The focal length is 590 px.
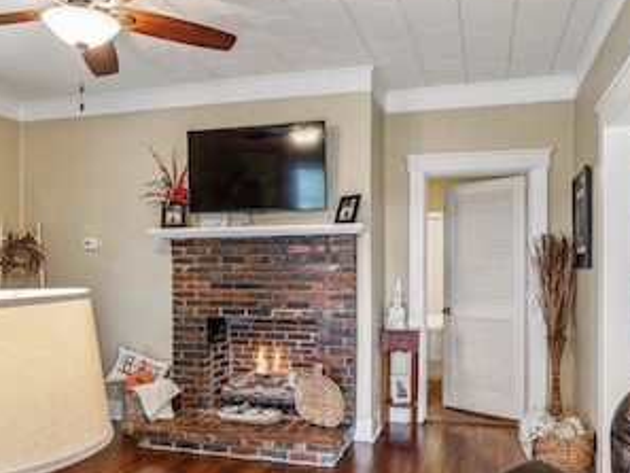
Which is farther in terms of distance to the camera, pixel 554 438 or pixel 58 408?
pixel 554 438

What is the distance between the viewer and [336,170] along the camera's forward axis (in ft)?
13.8

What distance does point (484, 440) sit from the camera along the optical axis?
3994mm

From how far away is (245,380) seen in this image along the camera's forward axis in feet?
14.3

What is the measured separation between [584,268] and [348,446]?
1.90 meters

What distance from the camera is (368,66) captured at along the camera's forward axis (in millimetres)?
4107

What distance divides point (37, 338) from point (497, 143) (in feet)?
13.1

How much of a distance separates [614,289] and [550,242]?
1.02 metres

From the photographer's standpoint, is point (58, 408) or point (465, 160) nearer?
point (58, 408)

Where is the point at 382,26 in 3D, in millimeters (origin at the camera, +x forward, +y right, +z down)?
(3490, 391, -1181)

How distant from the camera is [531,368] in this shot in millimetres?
4281

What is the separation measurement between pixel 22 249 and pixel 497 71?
380 cm

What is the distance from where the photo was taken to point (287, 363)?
427cm

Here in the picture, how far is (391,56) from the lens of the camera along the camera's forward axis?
3.93 meters

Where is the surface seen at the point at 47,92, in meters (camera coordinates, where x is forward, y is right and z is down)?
(4.72, -2.06, -1.09)

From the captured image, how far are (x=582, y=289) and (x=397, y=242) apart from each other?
1375 millimetres

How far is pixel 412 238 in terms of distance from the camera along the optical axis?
4547 millimetres

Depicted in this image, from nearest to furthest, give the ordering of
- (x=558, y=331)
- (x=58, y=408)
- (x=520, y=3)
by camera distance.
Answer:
1. (x=58, y=408)
2. (x=520, y=3)
3. (x=558, y=331)

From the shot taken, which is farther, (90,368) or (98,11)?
(98,11)

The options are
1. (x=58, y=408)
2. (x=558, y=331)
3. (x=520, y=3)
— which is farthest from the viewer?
(x=558, y=331)

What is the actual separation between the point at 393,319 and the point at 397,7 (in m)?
2.13

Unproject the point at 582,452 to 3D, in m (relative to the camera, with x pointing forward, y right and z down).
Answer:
(3.23, 1.51, 1.23)

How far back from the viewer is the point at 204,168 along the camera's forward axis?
4.36 metres
